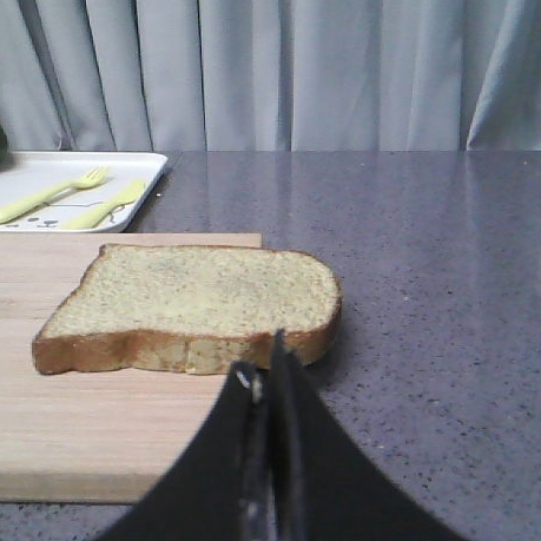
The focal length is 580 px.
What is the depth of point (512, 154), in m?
0.728
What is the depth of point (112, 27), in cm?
71.2
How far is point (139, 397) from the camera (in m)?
0.252
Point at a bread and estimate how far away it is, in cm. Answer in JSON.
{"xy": [192, 310], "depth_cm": 28.6}
